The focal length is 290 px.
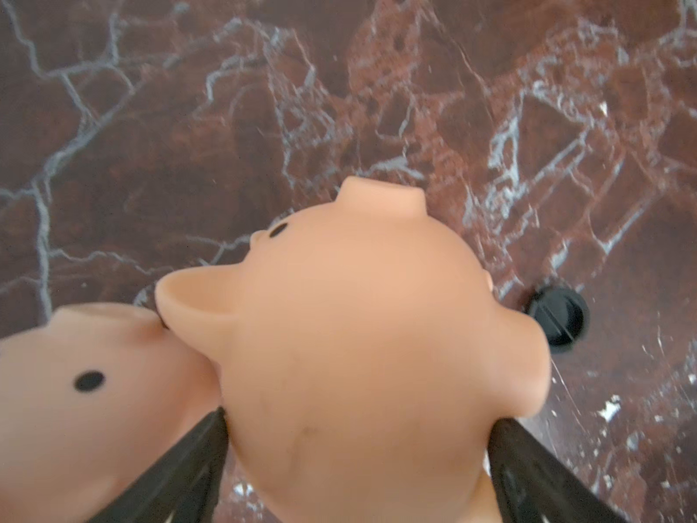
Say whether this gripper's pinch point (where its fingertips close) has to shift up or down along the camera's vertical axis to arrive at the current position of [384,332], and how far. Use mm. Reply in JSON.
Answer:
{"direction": "up", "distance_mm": 33}

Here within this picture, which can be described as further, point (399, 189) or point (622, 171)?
point (622, 171)

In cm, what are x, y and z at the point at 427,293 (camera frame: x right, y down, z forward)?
(2.1, 0.8, 7.6)

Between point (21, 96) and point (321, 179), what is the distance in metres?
0.181

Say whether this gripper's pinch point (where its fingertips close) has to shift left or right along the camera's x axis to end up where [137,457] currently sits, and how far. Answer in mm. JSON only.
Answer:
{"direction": "left", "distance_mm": 72}

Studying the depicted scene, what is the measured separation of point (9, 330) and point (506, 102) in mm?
321

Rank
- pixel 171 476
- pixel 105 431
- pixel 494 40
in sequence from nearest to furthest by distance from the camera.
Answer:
pixel 171 476, pixel 105 431, pixel 494 40

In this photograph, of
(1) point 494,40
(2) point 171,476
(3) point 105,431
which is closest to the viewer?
(2) point 171,476

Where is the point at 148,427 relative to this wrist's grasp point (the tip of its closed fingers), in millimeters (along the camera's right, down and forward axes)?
(-72, 4, 9)

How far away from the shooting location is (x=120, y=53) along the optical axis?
0.173 m

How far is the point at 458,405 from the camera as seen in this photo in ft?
0.251

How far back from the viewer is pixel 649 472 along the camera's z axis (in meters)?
0.172

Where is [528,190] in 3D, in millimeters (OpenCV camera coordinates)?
(106, -39, 169)

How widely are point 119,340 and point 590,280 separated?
0.778 feet

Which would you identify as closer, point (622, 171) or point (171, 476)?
point (171, 476)

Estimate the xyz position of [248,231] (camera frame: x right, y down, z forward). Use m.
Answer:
(-0.058, -0.016, 0.174)

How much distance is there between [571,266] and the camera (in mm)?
170

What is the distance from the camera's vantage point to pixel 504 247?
170 millimetres

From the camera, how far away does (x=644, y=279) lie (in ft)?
0.554

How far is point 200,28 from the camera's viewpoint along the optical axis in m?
0.171

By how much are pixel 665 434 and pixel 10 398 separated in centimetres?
30.8

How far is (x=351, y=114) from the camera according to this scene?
0.559ft

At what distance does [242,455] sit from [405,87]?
0.181m

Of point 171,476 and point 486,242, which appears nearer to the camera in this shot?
point 171,476

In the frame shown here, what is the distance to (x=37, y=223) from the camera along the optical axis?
0.583 feet

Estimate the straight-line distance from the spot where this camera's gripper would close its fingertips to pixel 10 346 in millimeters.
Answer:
121

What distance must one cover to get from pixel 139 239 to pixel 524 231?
0.227m
